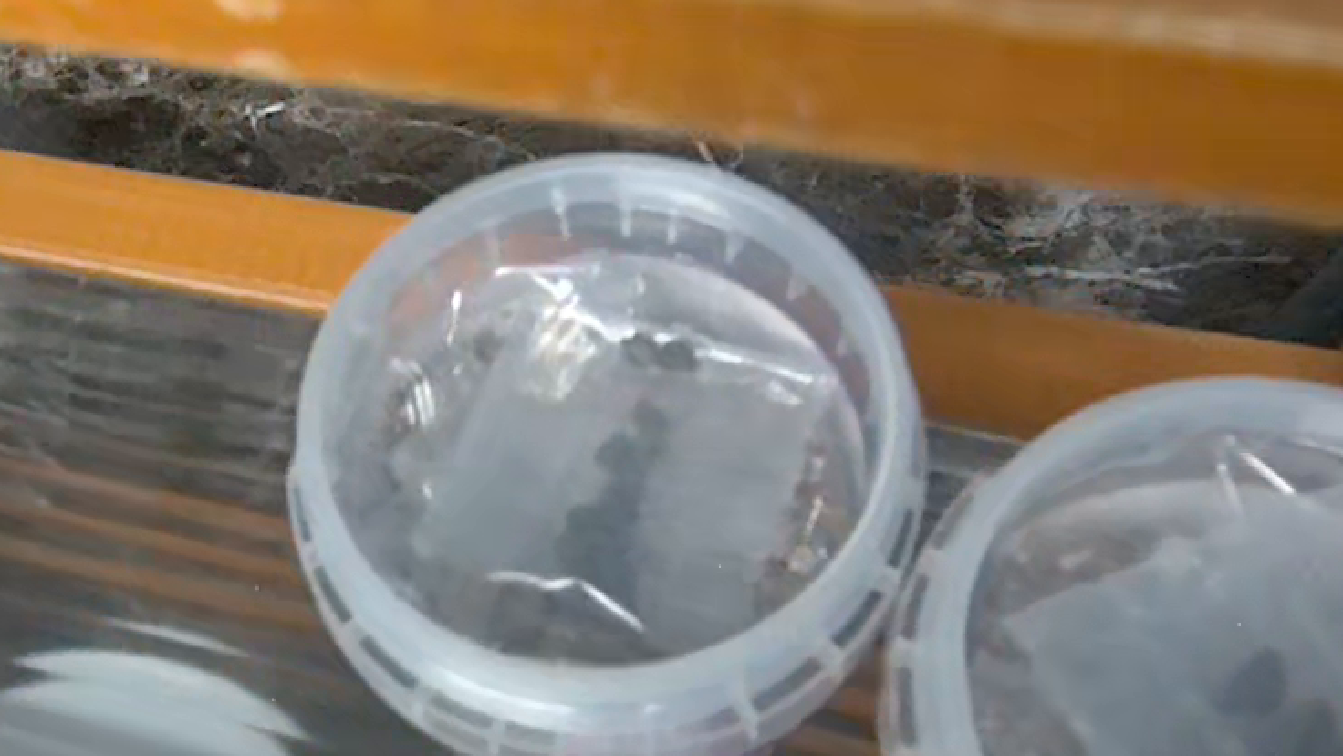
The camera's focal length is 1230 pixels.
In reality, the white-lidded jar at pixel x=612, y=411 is 6.8 cm wide.
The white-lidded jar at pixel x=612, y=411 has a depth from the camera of 13.9 cm.
